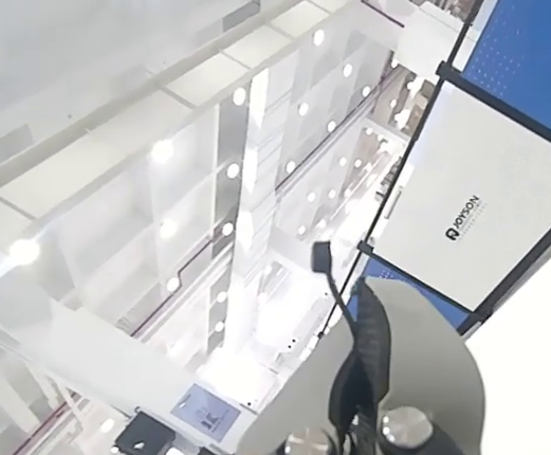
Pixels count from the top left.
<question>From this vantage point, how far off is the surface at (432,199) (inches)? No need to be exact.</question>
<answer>102 inches</answer>
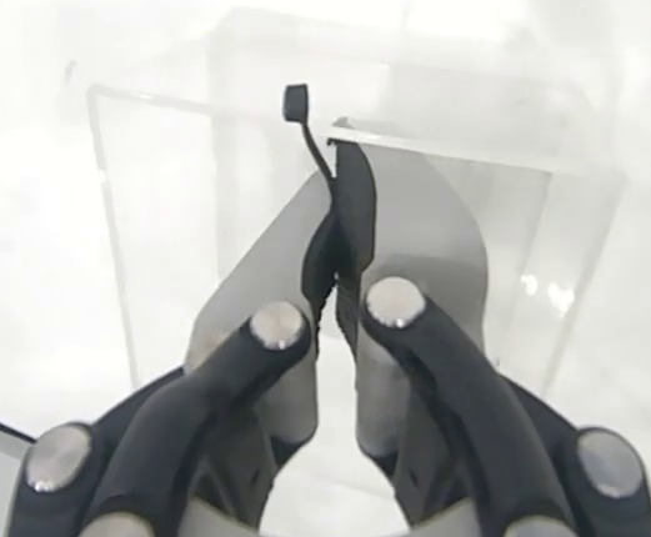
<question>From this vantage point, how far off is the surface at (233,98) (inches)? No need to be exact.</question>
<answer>5 inches</answer>
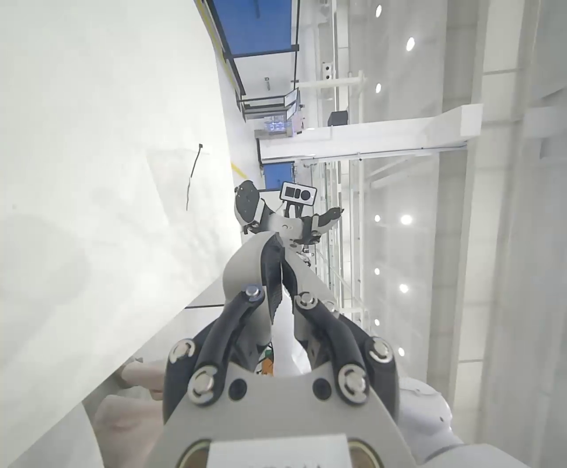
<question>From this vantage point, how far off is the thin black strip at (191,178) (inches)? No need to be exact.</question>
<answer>13 inches</answer>
